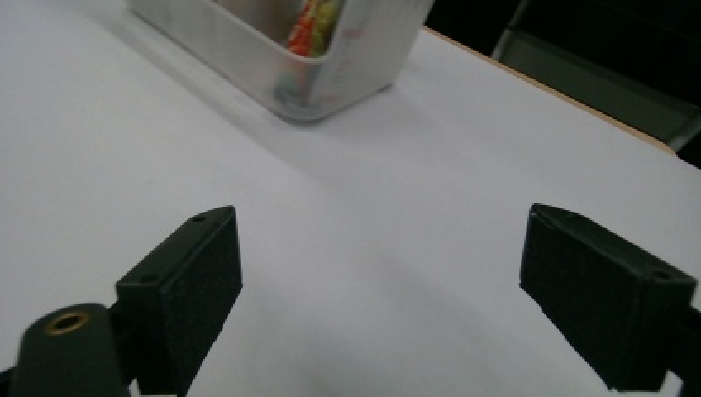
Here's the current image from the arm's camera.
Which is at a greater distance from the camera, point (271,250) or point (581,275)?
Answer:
Point (271,250)
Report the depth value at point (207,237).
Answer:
7.8 cm
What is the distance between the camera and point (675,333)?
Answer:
6.4 cm
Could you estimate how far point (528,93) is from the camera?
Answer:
36.9 cm
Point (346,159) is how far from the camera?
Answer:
23.1 cm
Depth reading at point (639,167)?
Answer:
31.3 cm
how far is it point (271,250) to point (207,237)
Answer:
9.6 cm
